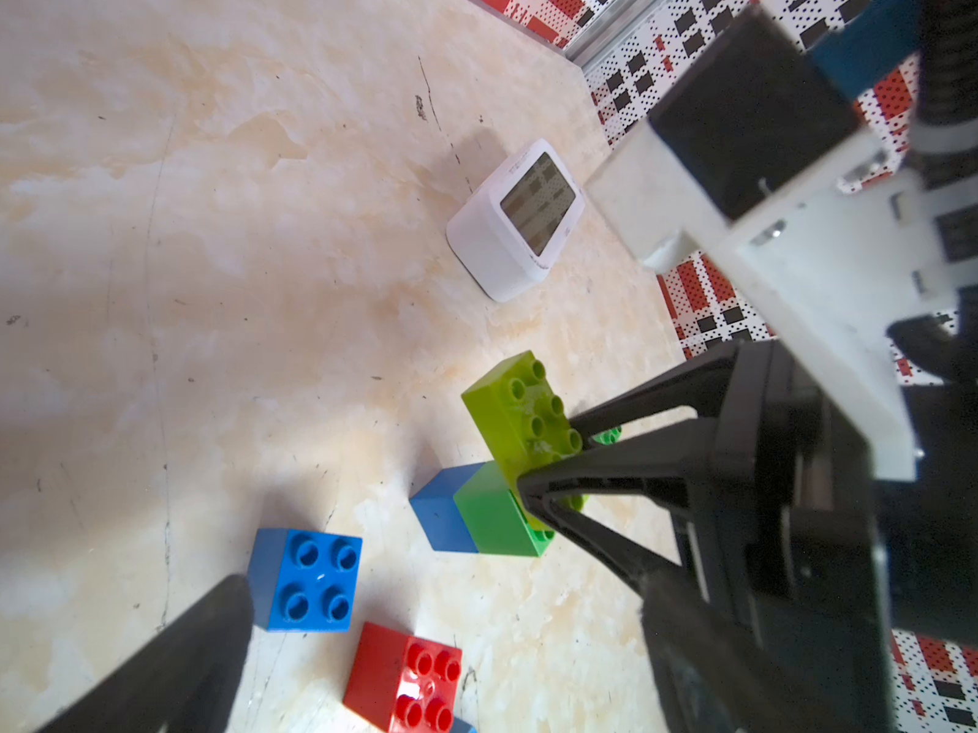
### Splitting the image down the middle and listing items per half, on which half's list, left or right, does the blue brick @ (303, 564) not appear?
Right

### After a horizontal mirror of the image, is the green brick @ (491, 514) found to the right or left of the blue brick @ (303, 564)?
Left

